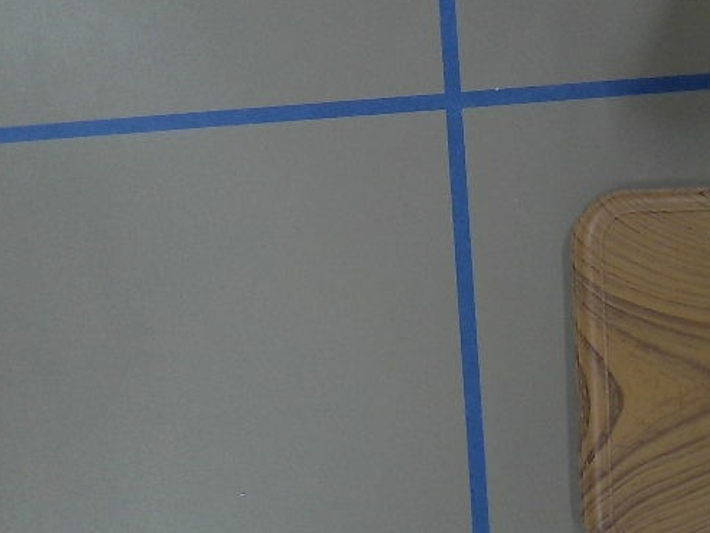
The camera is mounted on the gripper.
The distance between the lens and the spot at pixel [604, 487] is 378 mm.
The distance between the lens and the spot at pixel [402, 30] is 406 mm.
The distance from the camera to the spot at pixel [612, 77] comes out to 391 mm.
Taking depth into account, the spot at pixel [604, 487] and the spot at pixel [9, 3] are 470 mm apart.
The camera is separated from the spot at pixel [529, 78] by 397 mm.
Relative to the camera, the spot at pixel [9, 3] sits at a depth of 434 mm.
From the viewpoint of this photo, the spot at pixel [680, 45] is 387 mm away.
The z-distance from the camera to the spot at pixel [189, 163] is 421 mm.
